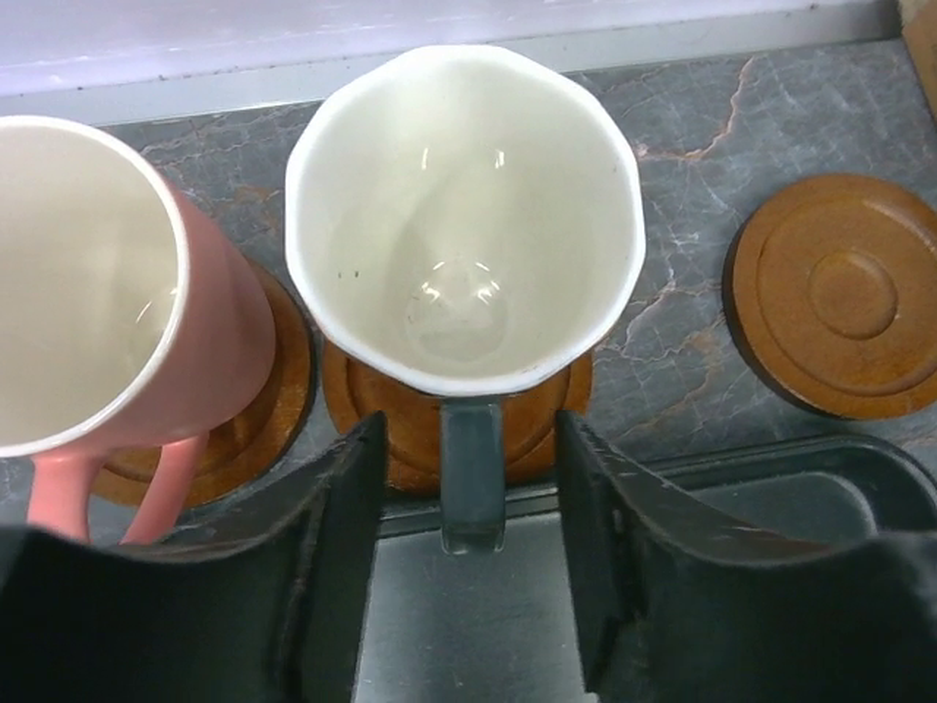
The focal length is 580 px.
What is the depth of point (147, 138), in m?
0.26
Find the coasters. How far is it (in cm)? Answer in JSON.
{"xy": [852, 322], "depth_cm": 24.7}
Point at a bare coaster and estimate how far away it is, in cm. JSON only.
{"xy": [842, 295], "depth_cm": 24.9}
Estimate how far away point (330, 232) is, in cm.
13.6
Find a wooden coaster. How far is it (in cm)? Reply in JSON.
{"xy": [366, 396], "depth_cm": 23.1}
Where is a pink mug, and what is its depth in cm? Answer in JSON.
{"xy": [103, 295], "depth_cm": 20.9}
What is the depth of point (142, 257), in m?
0.20
